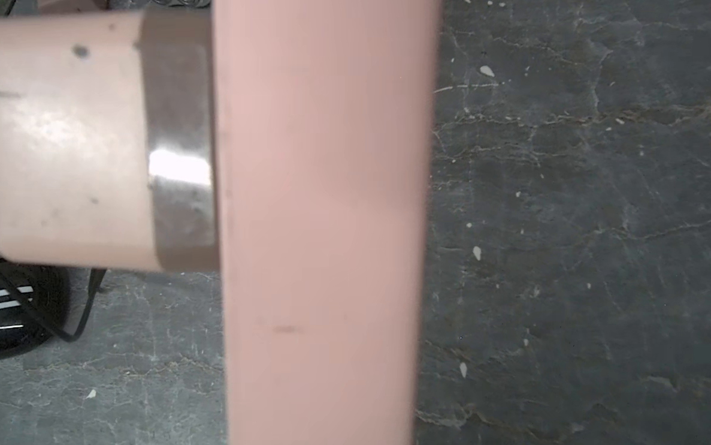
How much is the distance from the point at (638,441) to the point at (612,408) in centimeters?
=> 1.6
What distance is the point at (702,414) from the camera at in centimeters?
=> 19.4
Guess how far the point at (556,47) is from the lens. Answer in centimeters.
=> 25.2
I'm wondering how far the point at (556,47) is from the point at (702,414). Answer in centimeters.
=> 19.1
